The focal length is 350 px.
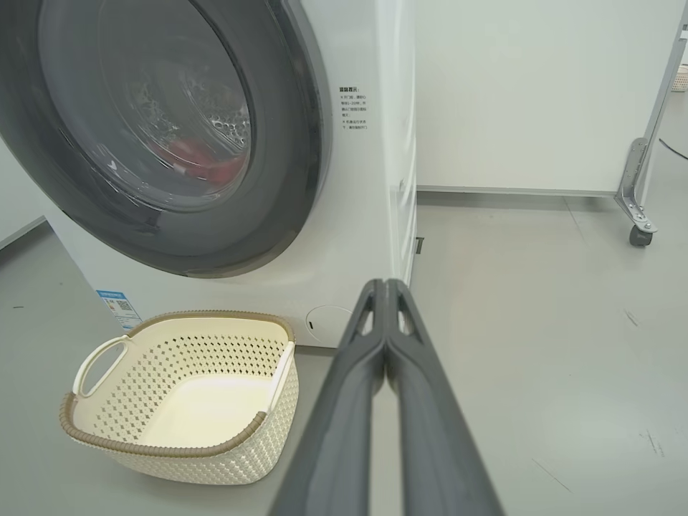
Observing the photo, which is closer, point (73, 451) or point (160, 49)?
point (160, 49)

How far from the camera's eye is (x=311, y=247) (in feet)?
1.733

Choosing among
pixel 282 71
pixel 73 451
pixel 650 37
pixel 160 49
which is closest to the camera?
pixel 282 71

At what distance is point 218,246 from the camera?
517mm

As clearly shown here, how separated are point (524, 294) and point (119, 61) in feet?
2.704

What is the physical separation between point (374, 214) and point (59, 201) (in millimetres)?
462

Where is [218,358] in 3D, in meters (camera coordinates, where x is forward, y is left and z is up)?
(0.645, 0.227, -0.181)

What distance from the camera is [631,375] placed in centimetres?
56.3

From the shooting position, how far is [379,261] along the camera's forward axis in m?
0.519

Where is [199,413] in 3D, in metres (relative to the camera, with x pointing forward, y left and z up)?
(0.604, 0.248, -0.265)

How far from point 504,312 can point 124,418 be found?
0.713 m

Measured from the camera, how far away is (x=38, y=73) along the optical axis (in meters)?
0.482

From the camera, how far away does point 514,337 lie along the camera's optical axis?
0.668 m

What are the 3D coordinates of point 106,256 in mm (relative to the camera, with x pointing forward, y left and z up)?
(636, 409, 1)

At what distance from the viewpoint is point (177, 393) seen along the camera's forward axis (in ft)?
2.088

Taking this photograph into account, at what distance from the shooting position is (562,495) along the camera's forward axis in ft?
1.407

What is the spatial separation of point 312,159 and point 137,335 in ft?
1.386

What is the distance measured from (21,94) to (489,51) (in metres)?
0.879

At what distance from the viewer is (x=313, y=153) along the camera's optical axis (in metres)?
0.398

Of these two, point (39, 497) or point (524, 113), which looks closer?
point (39, 497)

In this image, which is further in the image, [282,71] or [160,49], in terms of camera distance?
[160,49]

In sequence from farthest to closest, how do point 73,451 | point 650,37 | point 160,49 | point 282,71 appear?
point 650,37 > point 73,451 > point 160,49 > point 282,71

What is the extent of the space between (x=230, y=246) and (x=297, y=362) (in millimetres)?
285
